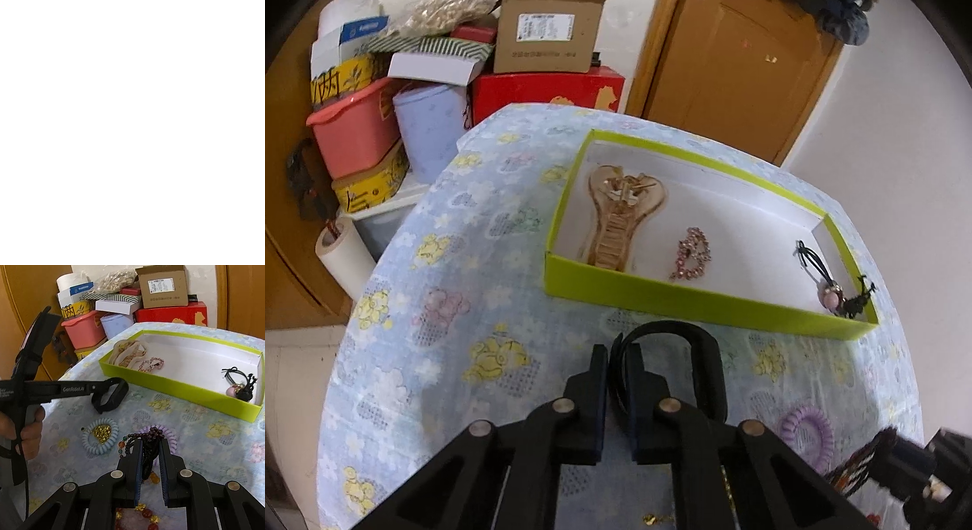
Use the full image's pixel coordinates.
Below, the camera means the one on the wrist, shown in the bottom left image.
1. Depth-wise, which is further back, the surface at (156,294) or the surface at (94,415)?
the surface at (156,294)
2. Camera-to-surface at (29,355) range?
about 130 mm
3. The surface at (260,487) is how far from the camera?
about 97 mm
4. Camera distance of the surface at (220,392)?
about 202 mm
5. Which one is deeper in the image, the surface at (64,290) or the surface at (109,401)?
the surface at (64,290)
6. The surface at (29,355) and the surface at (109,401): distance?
about 126 mm
